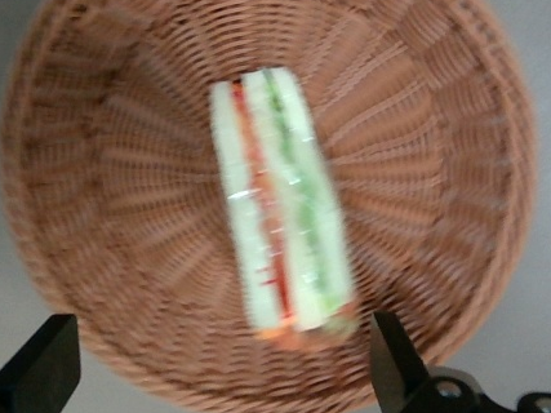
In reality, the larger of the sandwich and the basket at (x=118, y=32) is the basket.
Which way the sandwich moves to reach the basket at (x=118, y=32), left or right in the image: left.
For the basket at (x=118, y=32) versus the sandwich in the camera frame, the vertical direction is up.
